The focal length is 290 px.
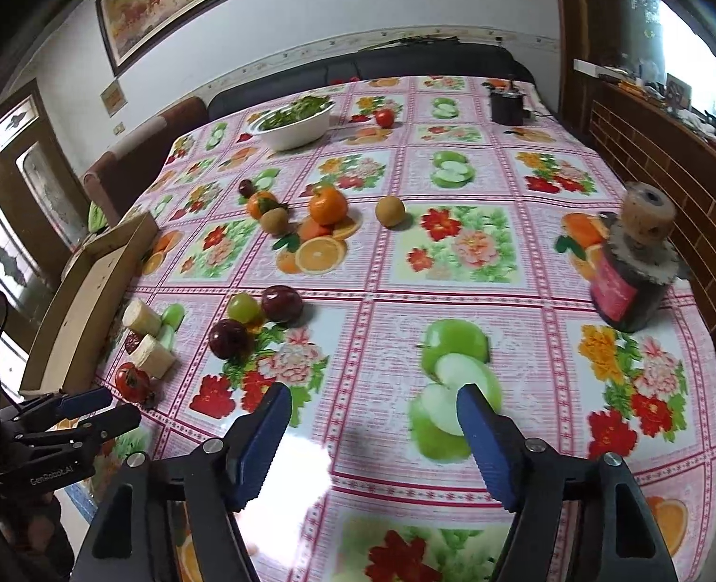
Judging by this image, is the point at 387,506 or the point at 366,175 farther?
the point at 366,175

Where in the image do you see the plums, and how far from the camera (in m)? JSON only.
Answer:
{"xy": [281, 304], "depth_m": 0.188}

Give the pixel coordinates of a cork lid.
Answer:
[647, 215]

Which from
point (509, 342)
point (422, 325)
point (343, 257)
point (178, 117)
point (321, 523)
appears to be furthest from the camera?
point (178, 117)

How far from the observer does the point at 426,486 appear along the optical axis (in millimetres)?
112

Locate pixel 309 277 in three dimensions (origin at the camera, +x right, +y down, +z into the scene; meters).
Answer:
(-0.038, -0.011, 0.227)

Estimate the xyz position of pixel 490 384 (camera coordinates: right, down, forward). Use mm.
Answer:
(72, 50, 140)

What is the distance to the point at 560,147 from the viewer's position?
28.6 cm

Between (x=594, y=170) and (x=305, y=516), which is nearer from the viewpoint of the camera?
(x=305, y=516)

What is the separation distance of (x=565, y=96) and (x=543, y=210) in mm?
1503

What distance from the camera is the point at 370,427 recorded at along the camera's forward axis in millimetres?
139

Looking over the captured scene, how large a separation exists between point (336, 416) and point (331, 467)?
0.029 meters

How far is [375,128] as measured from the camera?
0.429 m

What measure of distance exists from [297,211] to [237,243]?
0.072m

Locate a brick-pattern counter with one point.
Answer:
[657,165]

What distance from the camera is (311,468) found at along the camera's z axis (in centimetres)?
12.8

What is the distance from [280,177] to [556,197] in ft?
1.097

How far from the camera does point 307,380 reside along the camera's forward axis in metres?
0.166

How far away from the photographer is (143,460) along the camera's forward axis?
0.061 meters

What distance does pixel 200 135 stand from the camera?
567mm
